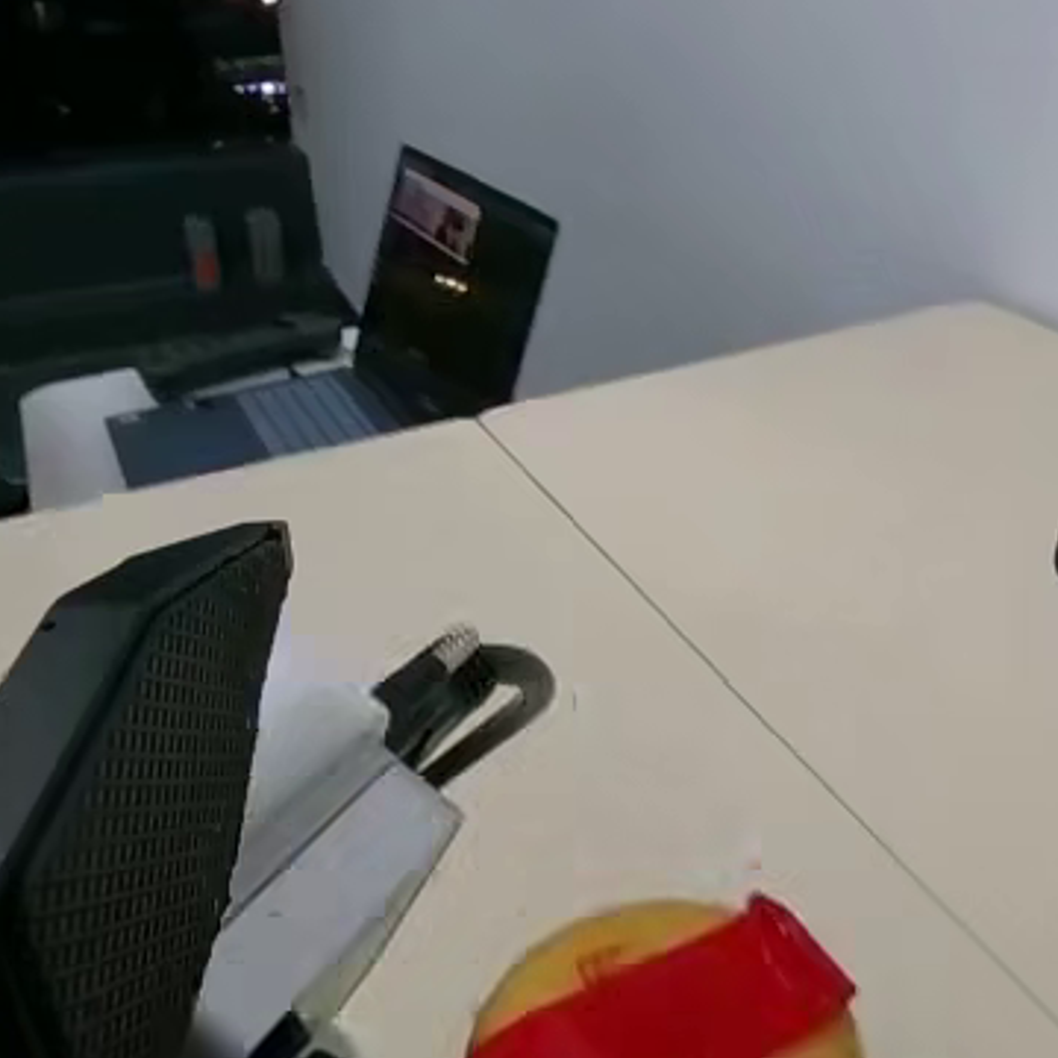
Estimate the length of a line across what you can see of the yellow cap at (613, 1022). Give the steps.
True size ~ 4.2 cm
Opposite edges: (474, 1022), (853, 1022)
Size in pixels = 853 - 474 = 379 px
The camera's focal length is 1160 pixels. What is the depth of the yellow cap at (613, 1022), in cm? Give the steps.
Depth = focal length * true size / size in pixels = 1160 * 4.2 / 379 = 12.9 cm
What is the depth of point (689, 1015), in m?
0.124
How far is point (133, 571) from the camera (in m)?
0.087
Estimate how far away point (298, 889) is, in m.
0.128
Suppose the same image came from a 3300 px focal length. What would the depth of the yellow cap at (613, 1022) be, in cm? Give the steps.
Depth = focal length * true size / size in pixels = 3300 * 4.2 / 379 = 36.6 cm
